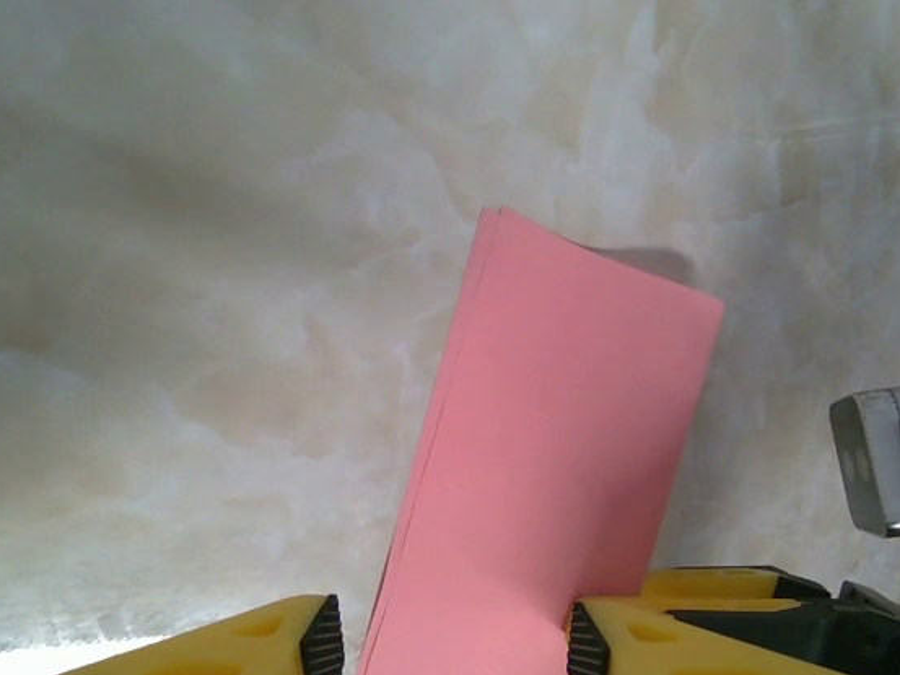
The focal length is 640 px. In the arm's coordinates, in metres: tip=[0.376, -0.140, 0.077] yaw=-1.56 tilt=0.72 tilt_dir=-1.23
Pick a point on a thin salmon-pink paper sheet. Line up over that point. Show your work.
Thin salmon-pink paper sheet: at (497, 521)
Spot straight below the gripper: (276, 499)
Gap right in the picture ≈ 0.063 m
Gap up in the picture ≈ -0.023 m
Picture right, in the arm's axes = (cos(yaw), sin(yaw)) = (cos(-1.56), sin(-1.56)) = (0.011, -1.000)
Picture up, in the arm's axes = (-sin(yaw), cos(yaw)) = (1.000, 0.011)
Move = gap right × picture right + gap up × picture up = 0.063 × (0.011, -1.000) + (-0.023) × (1.000, 0.011) = (-0.022, -0.063) m
New position = tip + move = (0.376, -0.140) + (-0.022, -0.063) = (0.354, -0.203) m
Distance to move = √((-0.022)² + (-0.063)²) = 0.067 m
Lined up before the move (within 0.02 m)? 0.067 ≥ 0.02, so no
